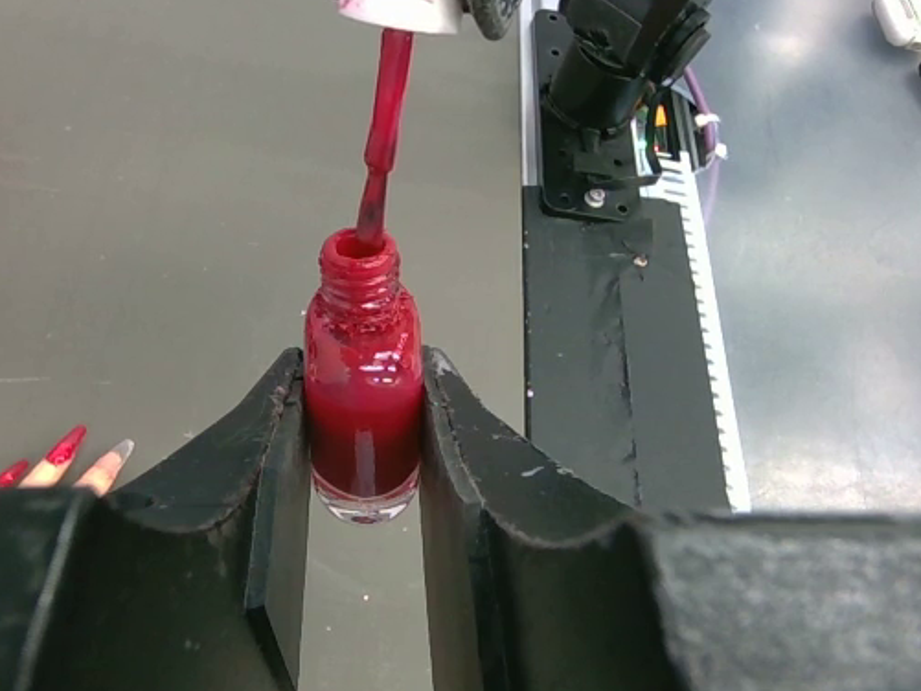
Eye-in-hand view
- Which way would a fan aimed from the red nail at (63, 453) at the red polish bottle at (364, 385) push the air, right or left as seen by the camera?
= right
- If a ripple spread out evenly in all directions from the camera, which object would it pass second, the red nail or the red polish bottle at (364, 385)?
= the red nail
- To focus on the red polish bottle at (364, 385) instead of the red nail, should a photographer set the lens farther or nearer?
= nearer
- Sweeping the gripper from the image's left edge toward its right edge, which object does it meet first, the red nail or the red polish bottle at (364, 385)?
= the red nail
